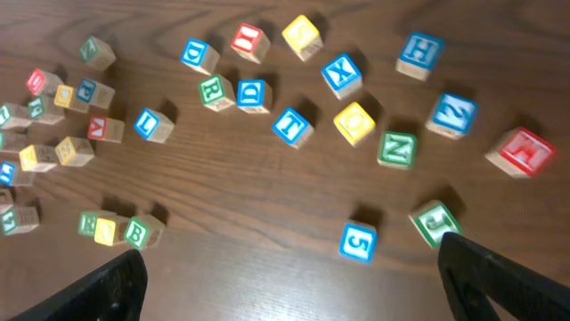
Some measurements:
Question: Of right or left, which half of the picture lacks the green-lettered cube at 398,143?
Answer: Left

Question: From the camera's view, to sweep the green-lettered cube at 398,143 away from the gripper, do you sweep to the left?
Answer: No

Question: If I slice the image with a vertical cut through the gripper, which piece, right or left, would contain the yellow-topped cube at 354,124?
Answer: Right

